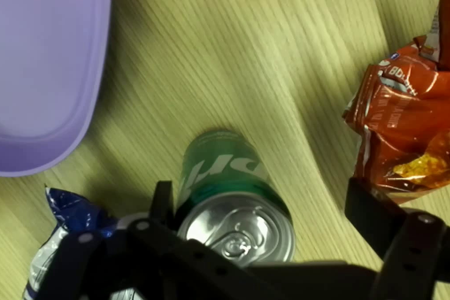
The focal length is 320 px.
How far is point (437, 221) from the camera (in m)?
0.12
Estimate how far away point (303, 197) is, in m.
0.25
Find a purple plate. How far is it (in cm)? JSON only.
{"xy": [8, 54], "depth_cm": 21.6}
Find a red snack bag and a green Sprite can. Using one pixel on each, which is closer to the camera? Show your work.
Red snack bag: at (411, 114), depth: about 17.9 cm
Green Sprite can: at (232, 215), depth: about 13.7 cm
Depths: 13.7 < 17.9
Closer: green Sprite can
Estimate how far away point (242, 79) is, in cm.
22.0
